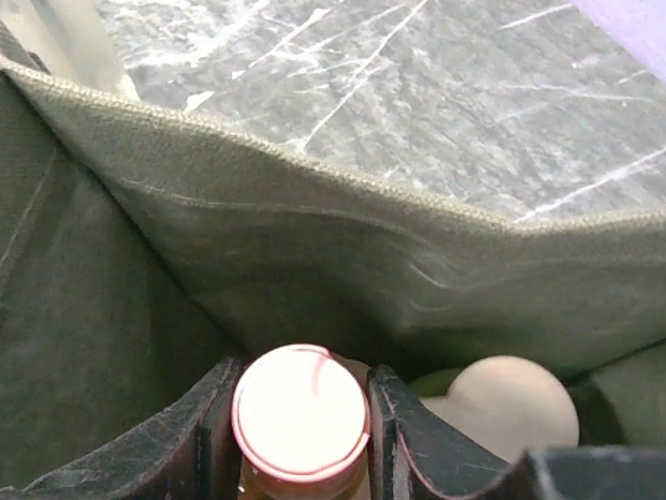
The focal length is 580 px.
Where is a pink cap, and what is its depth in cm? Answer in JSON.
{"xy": [299, 403], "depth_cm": 12.5}
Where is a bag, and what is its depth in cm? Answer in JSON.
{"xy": [97, 248], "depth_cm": 14.9}
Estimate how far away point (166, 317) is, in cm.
20.6
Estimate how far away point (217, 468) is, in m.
0.108
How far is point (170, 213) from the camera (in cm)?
13.7
